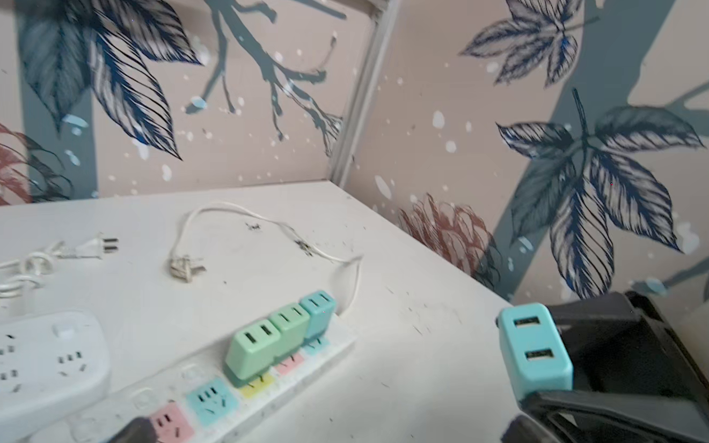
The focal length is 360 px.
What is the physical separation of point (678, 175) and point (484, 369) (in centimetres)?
39.8

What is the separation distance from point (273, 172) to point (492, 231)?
494 millimetres

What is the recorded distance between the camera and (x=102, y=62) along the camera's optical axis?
19.65 inches

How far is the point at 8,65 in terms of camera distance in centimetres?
42.4

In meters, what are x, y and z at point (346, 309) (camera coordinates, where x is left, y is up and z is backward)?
(0.013, -0.117, -0.514)

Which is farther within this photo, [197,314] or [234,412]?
[197,314]

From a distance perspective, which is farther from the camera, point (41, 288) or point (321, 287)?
point (321, 287)

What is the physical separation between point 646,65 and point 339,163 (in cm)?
62.6

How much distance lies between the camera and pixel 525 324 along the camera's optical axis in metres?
0.208

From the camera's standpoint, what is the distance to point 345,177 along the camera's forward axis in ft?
3.254

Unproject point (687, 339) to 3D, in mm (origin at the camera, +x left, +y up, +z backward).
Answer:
(-196, -66, -230)

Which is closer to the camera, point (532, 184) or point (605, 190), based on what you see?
point (605, 190)

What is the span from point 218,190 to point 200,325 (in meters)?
0.350

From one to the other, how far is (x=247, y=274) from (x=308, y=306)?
0.563ft

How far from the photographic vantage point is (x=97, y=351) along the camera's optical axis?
297mm

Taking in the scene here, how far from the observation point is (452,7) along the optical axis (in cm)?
74.7

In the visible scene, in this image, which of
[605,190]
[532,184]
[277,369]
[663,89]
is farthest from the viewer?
[532,184]

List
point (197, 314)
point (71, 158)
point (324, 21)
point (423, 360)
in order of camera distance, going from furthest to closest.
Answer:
point (324, 21) → point (71, 158) → point (423, 360) → point (197, 314)

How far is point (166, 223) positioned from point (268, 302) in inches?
8.47

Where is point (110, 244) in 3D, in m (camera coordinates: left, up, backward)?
(0.312, -0.027, -0.439)

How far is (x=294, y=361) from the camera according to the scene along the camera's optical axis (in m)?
0.363

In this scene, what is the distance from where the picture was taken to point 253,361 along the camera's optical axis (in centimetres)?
30.5

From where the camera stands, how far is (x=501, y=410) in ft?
1.494
